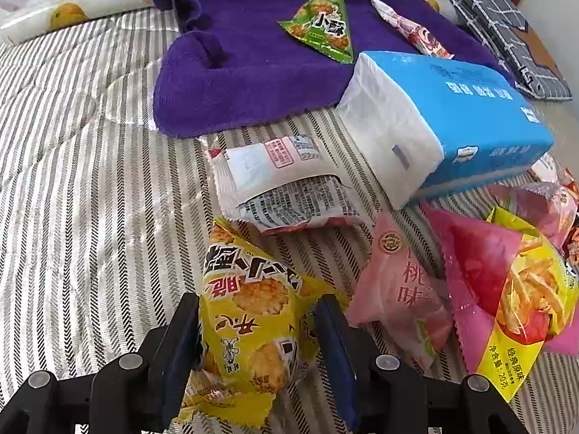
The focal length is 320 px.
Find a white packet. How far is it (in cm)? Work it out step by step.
Position in the image: (283, 186)
Endpoints: (216, 192), (339, 177)
Span in the image = √((339 - 216)² + (192 - 177)²) = 124 px
Actual span ≈ 6.3 cm
Depth = focal length × actual span / span in the image = 320 × 6.3 / 124 = 16.3 cm
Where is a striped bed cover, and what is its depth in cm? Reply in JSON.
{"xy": [47, 180], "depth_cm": 16.5}
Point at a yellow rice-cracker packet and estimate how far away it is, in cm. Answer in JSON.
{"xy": [253, 324], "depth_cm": 9.5}
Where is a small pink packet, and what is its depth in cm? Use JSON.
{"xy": [406, 26], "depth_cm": 27.1}
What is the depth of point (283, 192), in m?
0.151
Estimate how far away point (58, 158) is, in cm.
17.4
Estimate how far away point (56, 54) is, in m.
0.235
